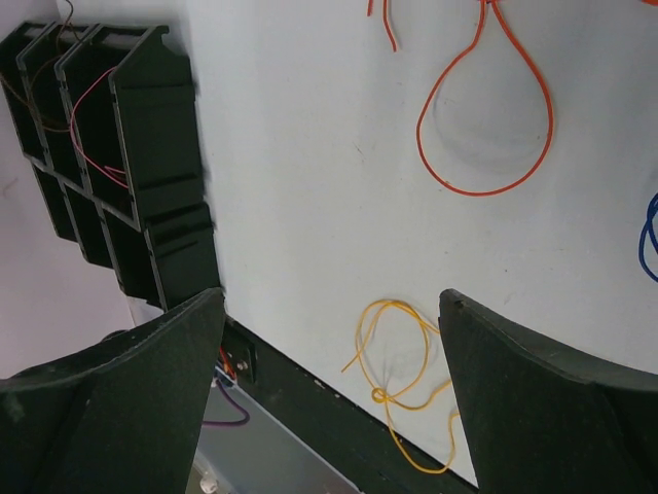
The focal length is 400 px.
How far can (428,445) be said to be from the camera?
1.151ft

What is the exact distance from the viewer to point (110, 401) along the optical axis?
0.244 feet

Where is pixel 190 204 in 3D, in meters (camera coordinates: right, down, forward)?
(-0.153, -0.048, 0.429)

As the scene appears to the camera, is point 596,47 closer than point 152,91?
Yes

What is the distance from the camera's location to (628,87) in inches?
6.82

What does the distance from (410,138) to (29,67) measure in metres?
0.472

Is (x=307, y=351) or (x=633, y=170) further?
(x=307, y=351)

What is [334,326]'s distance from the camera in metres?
0.378

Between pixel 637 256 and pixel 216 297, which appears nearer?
pixel 216 297

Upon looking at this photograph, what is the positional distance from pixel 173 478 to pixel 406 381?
0.263 metres

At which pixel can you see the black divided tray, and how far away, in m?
[155,124], 0.366 m

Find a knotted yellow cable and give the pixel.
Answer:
[396,362]

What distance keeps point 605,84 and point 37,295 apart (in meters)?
0.809

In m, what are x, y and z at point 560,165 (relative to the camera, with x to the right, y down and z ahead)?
(0.115, -0.043, 0.202)

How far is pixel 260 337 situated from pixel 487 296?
30.3cm

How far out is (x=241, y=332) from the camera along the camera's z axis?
513mm

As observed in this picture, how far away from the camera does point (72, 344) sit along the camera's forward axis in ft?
2.447

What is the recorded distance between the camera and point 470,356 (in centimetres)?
11.5

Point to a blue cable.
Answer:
(642, 251)

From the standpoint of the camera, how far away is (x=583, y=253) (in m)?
0.210
